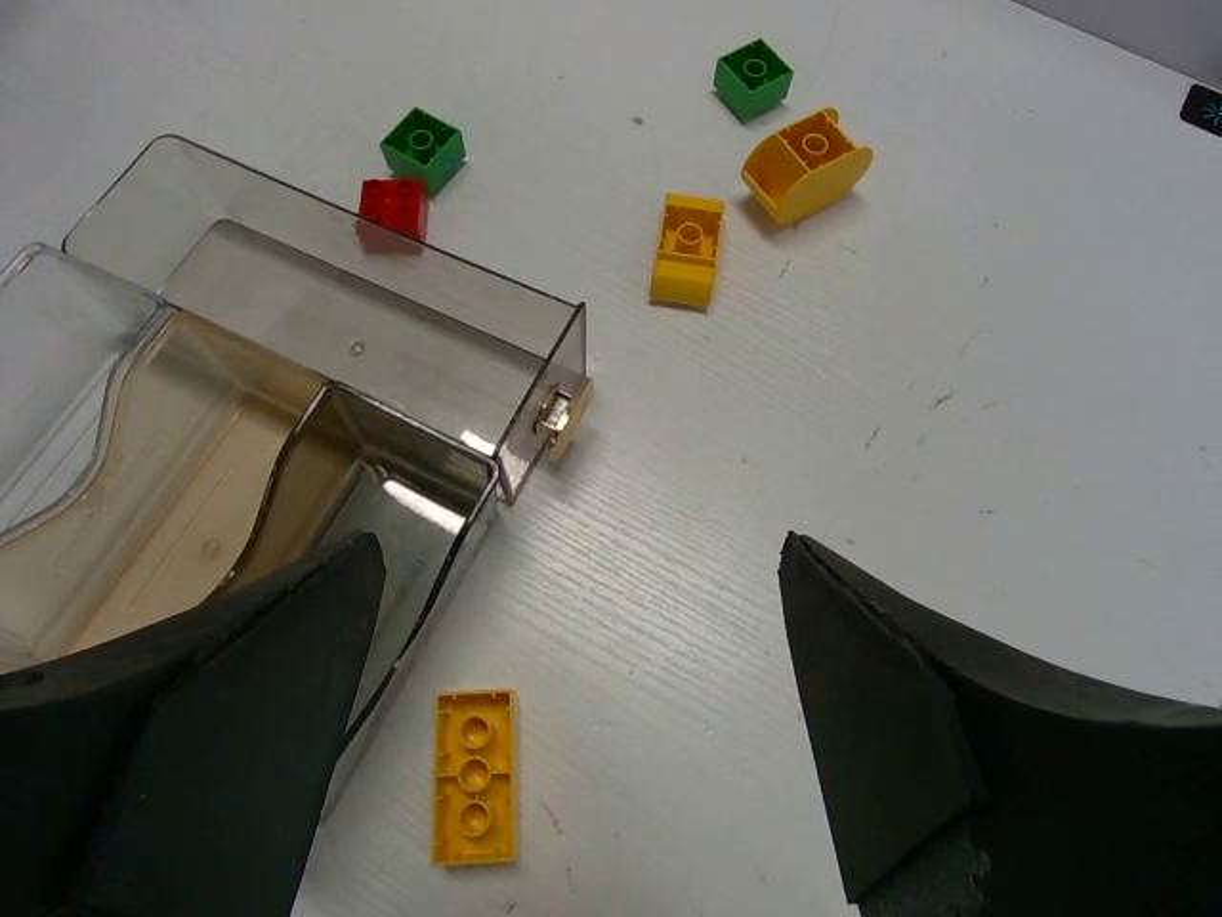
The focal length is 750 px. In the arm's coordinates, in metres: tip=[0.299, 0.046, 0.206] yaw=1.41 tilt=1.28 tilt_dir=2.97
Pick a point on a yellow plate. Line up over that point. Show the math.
Yellow plate: at (476, 774)
Going straight down, the gripper lands at: (582, 677)
Offset right in the picture ≈ -0.041 m
Offset up in the picture ≈ -0.040 m
Picture right, in the arm's axes = (cos(yaw), sin(yaw)) = (cos(1.41), sin(1.41)) = (0.160, 0.987)
Picture up, in the arm's axes = (-sin(yaw), cos(yaw)) = (-0.987, 0.160)
Move = offset right × picture right + offset up × picture up = -0.041 × (0.160, 0.987) + (-0.040) × (-0.987, 0.160) = (0.033, -0.047) m
New position = tip + move = (0.299, 0.046) + (0.033, -0.047) = (0.332, -0.001) m
Length of the move = √(0.033² + (-0.047)²) = 0.057 m
Lined up already (within 0.02 m)? 0.057 ≥ 0.02, so no
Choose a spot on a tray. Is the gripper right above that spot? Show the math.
Tray: at (497, 287)
Going straight down, the gripper lands at: (582, 677)
Offset right in the picture ≈ -0.041 m
Offset up in the picture ≈ 0.164 m
Picture right, in the arm's axes = (cos(yaw), sin(yaw)) = (cos(1.41), sin(1.41)) = (0.160, 0.987)
Picture up, in the arm's axes = (-sin(yaw), cos(yaw)) = (-0.987, 0.160)
Move = offset right × picture right + offset up × picture up = -0.041 × (0.160, 0.987) + 0.164 × (-0.987, 0.160) = (-0.168, -0.014) m
New position = tip + move = (0.299, 0.046) + (-0.168, -0.014) = (0.131, 0.032) m
Length of the move = √((-0.168)² + (-0.014)²) = 0.169 m
Lined up (within 0.02 m)? 0.169 ≥ 0.02, so no
